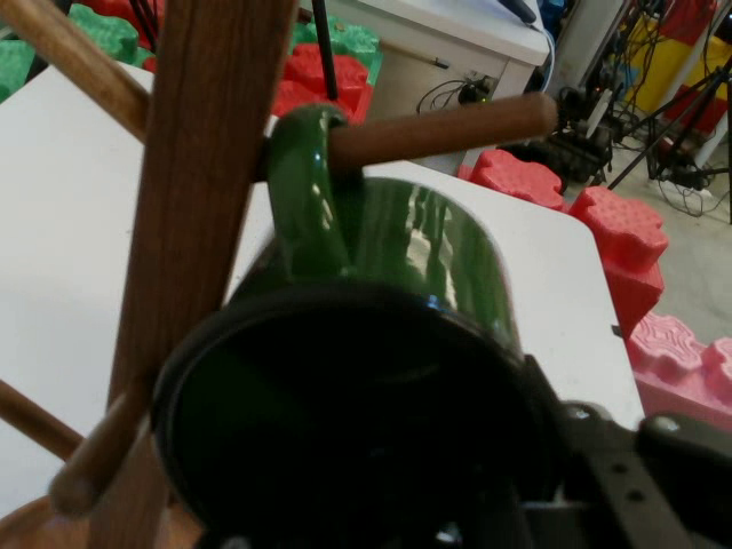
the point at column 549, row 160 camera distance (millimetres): 2069
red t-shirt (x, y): Not visible
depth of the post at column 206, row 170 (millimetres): 145
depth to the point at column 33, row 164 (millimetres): 576
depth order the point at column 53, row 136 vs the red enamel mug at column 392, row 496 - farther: Can't see any red enamel mug
